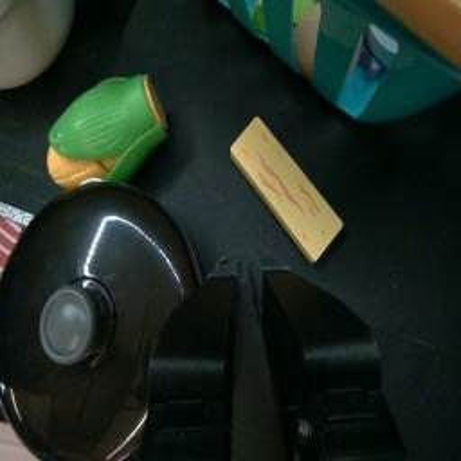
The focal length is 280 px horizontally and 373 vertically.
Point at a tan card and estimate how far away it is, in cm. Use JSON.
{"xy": [285, 186], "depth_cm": 16.9}
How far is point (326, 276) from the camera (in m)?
0.17
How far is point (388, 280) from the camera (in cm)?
16.2
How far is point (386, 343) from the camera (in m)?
0.16
